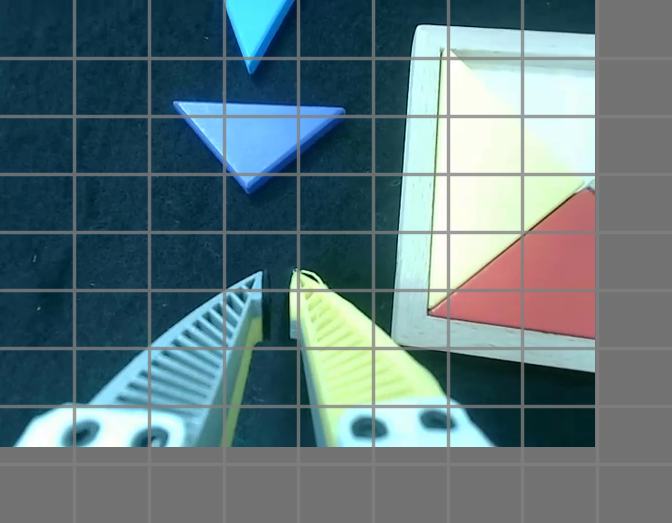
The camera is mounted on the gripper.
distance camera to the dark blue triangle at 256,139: 6 in.
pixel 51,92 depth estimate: 7 in.
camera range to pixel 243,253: 6 in.
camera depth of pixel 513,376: 5 in.
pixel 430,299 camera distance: 6 in.
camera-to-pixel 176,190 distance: 6 in.
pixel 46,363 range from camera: 6 in.
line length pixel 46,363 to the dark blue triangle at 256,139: 4 in.
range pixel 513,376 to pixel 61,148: 7 in.
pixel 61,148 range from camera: 7 in.
